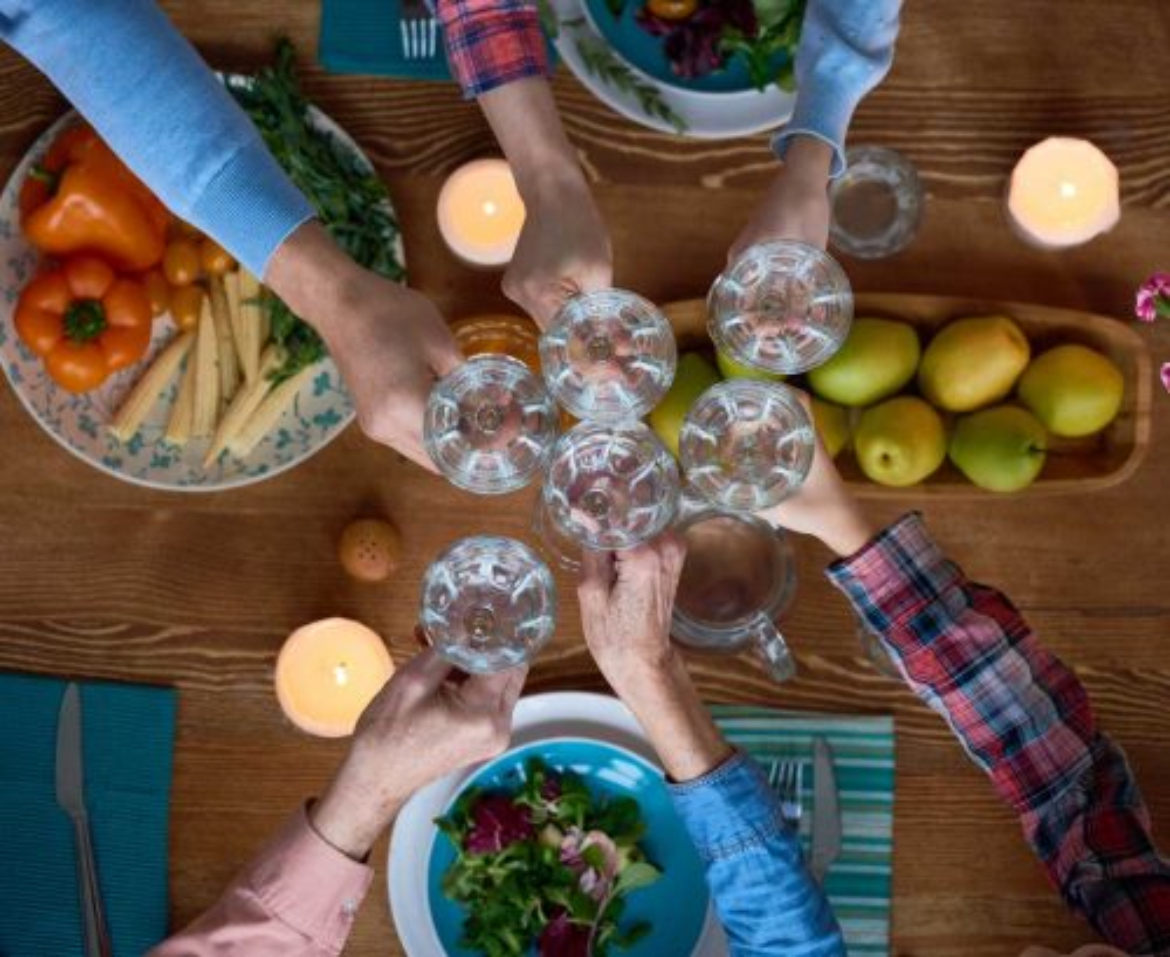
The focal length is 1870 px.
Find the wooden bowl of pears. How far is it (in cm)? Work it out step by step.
Position in the image: (960, 396)
Edge pixels: (679, 377), (1147, 410)
Span in pixels = √((1147 - 679)² + (410 - 377)²) = 469 px
Actual span ≈ 35.5 cm
Distance = focal length × actual span / span in pixels = 1870 × 35.5 / 469 = 141.5 cm
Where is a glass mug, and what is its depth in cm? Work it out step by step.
Position in the image: (735, 588)
Edge pixels: (712, 508), (778, 682)
Span in pixels = √((778 - 712)² + (682 - 508)²) = 186 px
Actual span ≈ 14.4 cm
Distance = focal length × actual span / span in pixels = 1870 × 14.4 / 186 = 144.8 cm
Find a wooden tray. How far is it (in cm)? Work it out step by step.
Position in the image: (1040, 331)
Edge pixels: (665, 312), (1147, 420)
Span in pixels = √((1147 - 665)² + (420 - 312)²) = 494 px
Actual span ≈ 37.8 cm
Distance = focal length × actual span / span in pixels = 1870 × 37.8 / 494 = 143.1 cm
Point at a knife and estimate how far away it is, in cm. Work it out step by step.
Position in the image: (824, 810)
Edge pixels: (822, 738), (822, 880)
Span in pixels = 880 - 738 = 142 px
Actual span ≈ 10.9 cm
Distance = focal length × actual span / span in pixels = 1870 × 10.9 / 142 = 143.5 cm
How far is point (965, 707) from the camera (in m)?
1.344
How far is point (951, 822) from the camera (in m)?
1.450
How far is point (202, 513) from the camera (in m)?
1.465
